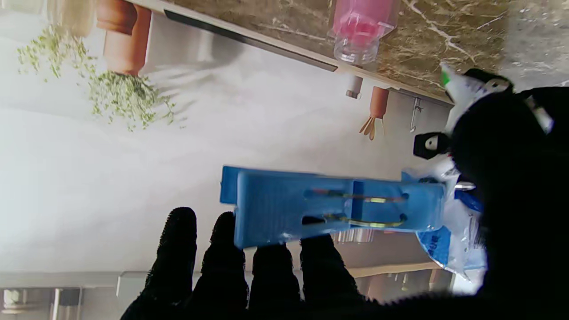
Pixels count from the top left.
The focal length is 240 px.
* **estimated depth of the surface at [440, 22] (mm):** 392
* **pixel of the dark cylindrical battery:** dark cylindrical battery not visible
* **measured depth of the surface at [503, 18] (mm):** 351
